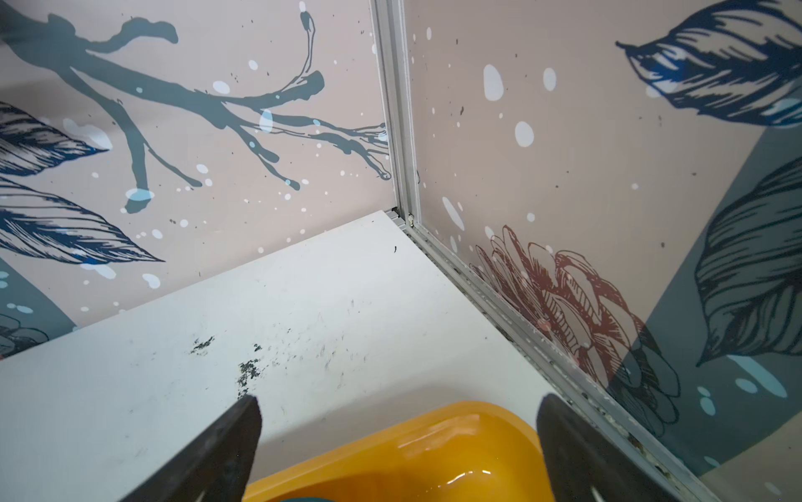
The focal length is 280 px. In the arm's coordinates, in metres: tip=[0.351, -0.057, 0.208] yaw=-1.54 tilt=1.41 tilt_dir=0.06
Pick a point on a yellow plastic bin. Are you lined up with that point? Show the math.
Yellow plastic bin: at (466, 452)
Spot straight below the gripper: below the image
Gap right in the image: about 0.033 m
Gap up in the image: about 0.044 m
Image right, in the arm's axes = (cos(yaw), sin(yaw)) = (cos(-1.54), sin(-1.54)) = (0.031, -1.000)
Image up, in the arm's axes = (-sin(yaw), cos(yaw)) = (1.000, 0.031)
Move = gap right * image right + gap up * image up = 0.033 * (0.031, -1.000) + 0.044 * (1.000, 0.031) = (0.045, -0.032) m
New position = tip + move = (0.351, -0.057) + (0.045, -0.032) = (0.396, -0.089) m
Length of the move = sqrt(0.045^2 + (-0.032)^2) = 0.055 m
Lined up (within 0.02 m)? 0.055 >= 0.02, so no
